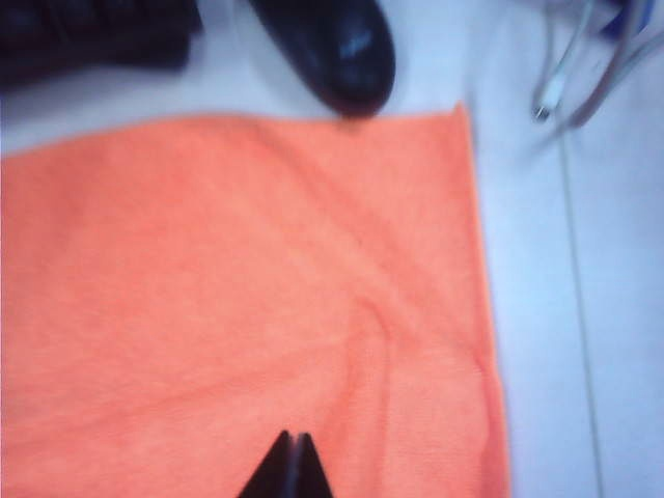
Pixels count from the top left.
### If the robot visits the orange rag seen at (222, 282) first and then the black mouse seen at (337, 44), which way does it travel between them, right or left?
Right

### Would the orange rag seen at (222, 282) have to shift left in the image to move horizontally toward the black mouse seen at (337, 44)?
No

### Facing the lens head-on, would the keyboard seen at (47, 35) be off to your right or left?
Right

### Reading the photo as a north-up map, which of the black mouse seen at (337, 44) or the orange rag seen at (222, 282) would you reach first when walking in from its northern edge?
The black mouse

